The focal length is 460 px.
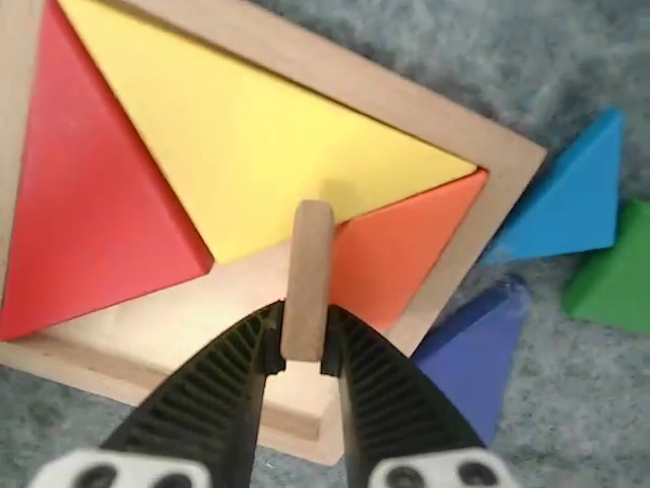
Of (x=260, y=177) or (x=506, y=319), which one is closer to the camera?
(x=260, y=177)

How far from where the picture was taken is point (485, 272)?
133mm

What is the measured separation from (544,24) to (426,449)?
0.092 meters

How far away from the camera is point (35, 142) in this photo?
0.107 m

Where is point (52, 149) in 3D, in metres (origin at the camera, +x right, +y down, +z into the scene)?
(-0.062, -0.021, 0.108)

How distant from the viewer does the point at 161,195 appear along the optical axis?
0.367ft

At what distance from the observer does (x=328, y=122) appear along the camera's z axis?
103 mm

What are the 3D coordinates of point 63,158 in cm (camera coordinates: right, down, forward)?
(-6.0, -1.9, 10.8)

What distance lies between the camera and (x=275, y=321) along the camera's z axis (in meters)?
0.111

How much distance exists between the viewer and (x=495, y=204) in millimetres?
113

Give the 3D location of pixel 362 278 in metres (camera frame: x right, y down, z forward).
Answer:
(0.011, 0.010, 0.121)

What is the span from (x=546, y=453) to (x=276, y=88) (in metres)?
0.155

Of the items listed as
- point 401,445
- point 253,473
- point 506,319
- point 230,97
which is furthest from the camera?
point 253,473

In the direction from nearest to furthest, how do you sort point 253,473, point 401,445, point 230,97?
point 401,445, point 230,97, point 253,473

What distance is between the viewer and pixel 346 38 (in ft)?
0.345

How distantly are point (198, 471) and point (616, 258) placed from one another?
0.110 meters

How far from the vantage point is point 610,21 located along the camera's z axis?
102 millimetres

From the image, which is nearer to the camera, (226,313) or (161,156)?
(161,156)

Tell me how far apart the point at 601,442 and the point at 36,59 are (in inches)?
8.01

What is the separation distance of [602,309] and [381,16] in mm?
96

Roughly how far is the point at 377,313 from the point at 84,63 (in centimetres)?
9.2

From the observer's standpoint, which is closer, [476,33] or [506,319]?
[476,33]

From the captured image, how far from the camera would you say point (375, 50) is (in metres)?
0.106
